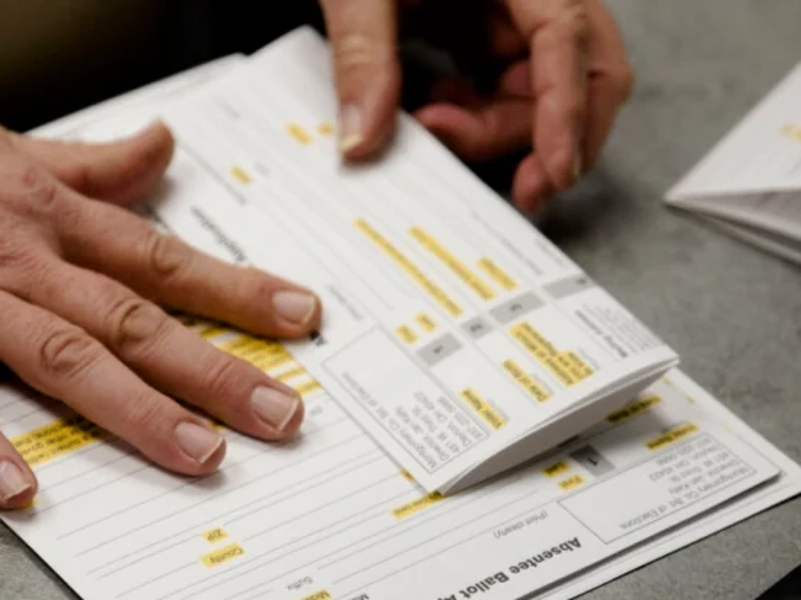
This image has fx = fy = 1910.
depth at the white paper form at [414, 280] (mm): 708
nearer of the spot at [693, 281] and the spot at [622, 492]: spot at [622, 492]
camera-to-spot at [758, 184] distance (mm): 766
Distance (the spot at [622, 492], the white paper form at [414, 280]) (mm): 115
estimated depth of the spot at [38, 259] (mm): 681
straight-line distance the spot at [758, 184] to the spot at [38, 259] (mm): 290
